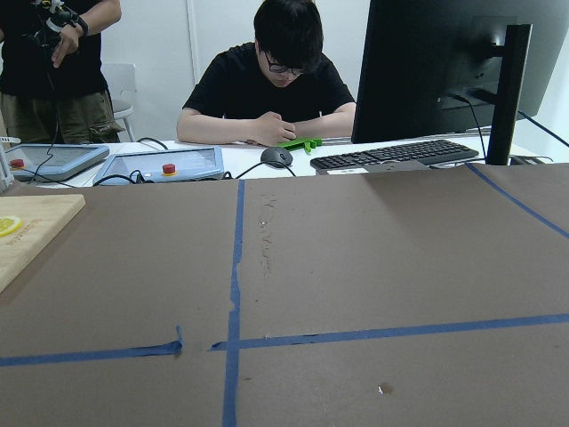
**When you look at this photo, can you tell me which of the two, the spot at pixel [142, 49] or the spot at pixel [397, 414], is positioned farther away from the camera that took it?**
the spot at pixel [142, 49]

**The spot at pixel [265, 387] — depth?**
0.303 m

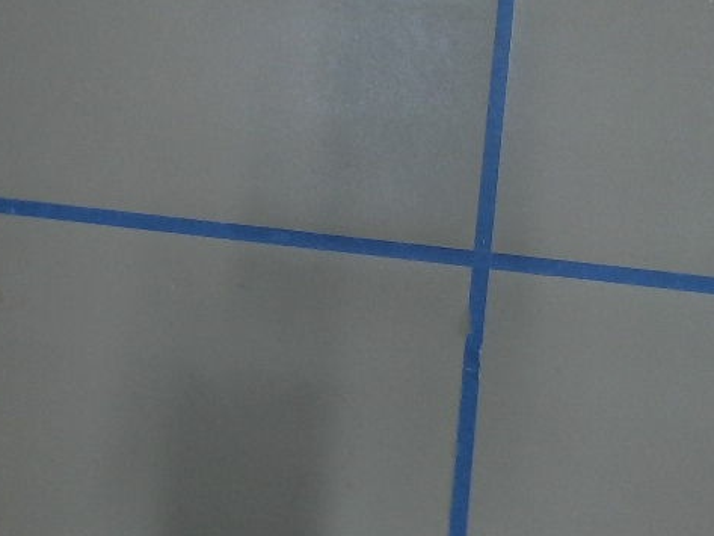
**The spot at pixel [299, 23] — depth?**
0.447 m

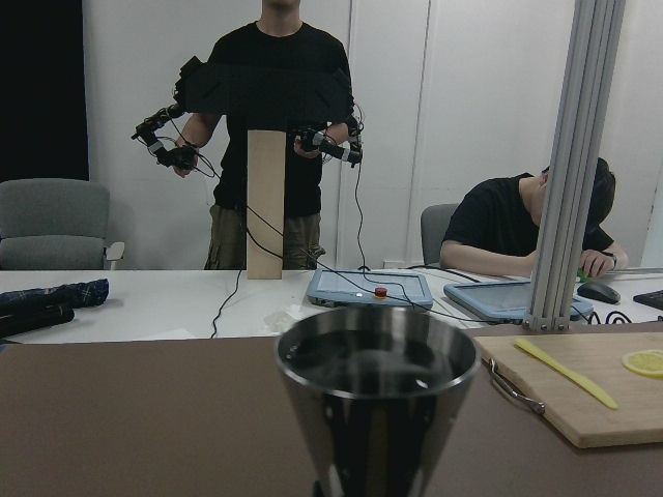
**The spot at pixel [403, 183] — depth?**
2.723 m

